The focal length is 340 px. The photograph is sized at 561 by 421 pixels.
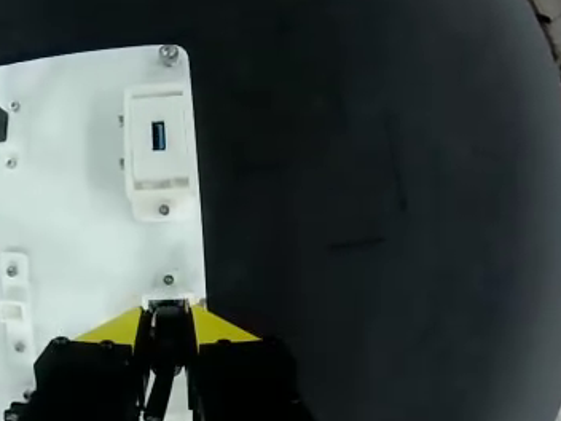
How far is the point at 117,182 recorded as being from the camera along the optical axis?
0.452 ft

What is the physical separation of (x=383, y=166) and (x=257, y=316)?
0.104m

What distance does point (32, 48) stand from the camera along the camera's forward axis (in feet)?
0.442

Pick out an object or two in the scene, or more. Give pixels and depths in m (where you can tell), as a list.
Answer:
- Ethernet cable (158, 378)
- port (161, 142): 0.126 m

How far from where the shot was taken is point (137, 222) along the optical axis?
13.9 cm

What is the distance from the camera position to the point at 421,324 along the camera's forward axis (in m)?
0.185

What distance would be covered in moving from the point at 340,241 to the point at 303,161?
44mm

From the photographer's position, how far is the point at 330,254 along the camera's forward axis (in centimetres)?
17.0

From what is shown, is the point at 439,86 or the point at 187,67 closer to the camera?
the point at 187,67

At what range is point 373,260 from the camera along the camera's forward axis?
0.177 metres

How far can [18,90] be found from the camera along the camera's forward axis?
0.126 metres

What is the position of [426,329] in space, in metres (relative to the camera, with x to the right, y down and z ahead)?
(0.094, 0.071, 0.186)

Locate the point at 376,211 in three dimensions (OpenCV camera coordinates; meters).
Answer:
(0.053, 0.001, 0.180)

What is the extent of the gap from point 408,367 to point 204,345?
155 millimetres

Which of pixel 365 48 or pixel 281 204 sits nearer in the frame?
pixel 281 204

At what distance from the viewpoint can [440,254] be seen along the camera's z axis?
19.2 cm

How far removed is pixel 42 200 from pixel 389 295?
0.611ft
